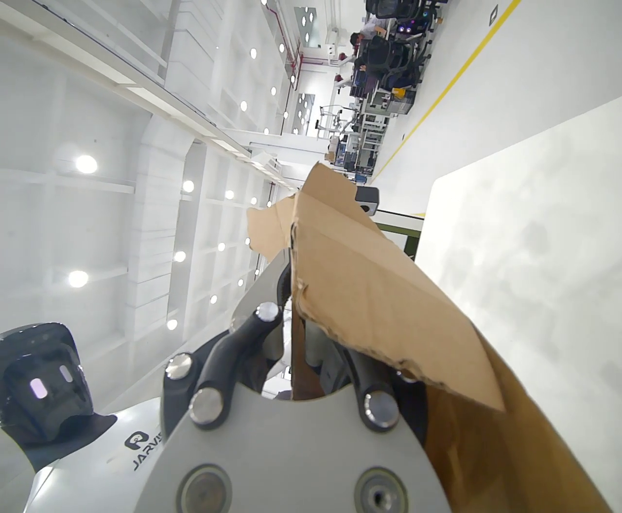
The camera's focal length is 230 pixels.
Of the surface at column 447, row 208 and the surface at column 145, row 473, which has the smaller depth?

surface at column 145, row 473

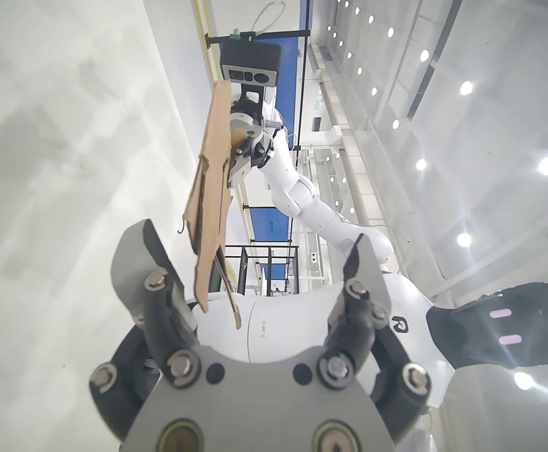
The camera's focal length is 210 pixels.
Of the surface at column 400, row 61 and the surface at column 159, row 337, which has the smaller depth?

surface at column 159, row 337

